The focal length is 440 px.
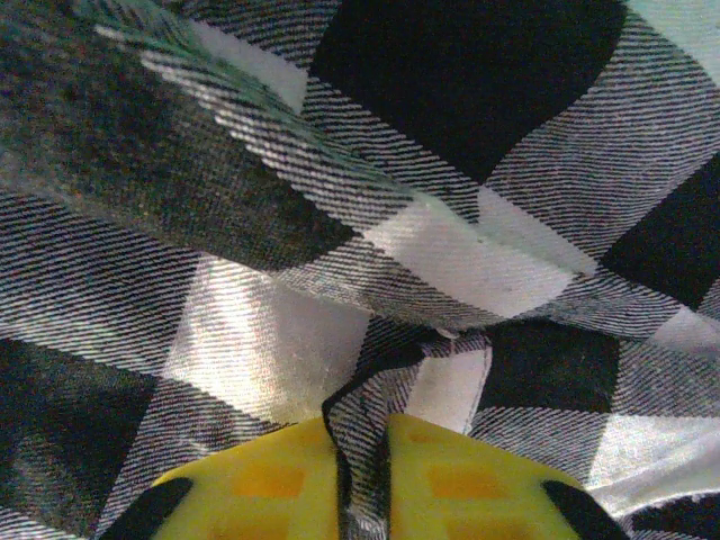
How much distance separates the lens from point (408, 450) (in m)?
0.072

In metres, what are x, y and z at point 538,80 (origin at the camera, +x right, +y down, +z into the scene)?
(0.030, -0.032, 0.073)

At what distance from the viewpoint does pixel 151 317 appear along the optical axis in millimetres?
82

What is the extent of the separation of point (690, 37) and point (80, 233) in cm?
11.2

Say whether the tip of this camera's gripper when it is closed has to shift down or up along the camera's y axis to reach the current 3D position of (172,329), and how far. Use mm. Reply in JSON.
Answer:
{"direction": "up", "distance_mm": 19}

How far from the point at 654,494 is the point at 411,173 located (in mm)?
98

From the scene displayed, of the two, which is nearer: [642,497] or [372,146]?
[372,146]

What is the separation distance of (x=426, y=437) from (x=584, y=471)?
0.053 metres

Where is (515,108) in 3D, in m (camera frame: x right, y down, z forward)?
(0.027, -0.028, 0.076)

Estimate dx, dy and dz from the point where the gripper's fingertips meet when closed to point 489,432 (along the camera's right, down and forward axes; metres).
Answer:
(0.029, 0.008, 0.006)

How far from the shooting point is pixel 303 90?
70 millimetres

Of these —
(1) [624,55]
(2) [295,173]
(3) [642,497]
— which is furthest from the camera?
(3) [642,497]

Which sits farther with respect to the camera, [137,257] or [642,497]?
[642,497]

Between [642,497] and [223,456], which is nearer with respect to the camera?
[223,456]

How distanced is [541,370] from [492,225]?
36 millimetres

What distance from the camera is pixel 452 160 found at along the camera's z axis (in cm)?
8.0

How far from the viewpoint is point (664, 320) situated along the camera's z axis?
97 mm

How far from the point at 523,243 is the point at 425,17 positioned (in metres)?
0.046

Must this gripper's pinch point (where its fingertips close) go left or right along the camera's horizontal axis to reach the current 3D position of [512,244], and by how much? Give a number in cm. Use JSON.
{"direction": "right", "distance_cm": 2.9}

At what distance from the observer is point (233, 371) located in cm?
8.5

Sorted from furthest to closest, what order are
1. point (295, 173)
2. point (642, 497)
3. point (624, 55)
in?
point (642, 497) → point (624, 55) → point (295, 173)

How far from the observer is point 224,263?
79mm

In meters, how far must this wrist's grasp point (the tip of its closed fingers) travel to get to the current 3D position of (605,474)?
0.060

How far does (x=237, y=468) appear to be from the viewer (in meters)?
0.067

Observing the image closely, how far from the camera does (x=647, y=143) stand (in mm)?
83

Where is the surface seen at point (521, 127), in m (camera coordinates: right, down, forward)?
(0.029, -0.025, 0.078)

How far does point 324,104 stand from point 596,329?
7.4 cm
